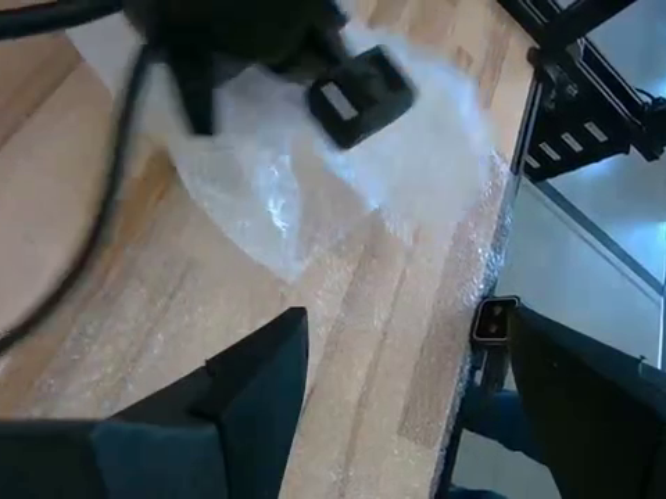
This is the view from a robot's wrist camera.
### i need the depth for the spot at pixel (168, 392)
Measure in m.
approximately 0.066 m

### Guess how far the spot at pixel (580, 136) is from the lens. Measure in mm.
approximately 666 mm

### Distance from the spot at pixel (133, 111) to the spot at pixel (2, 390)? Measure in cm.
approximately 19.2 cm

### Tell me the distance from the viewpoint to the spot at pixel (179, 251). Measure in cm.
approximately 32.1 cm

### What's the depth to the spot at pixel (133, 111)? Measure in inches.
approximately 12.9 in

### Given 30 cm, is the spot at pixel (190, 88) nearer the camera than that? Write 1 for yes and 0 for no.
1

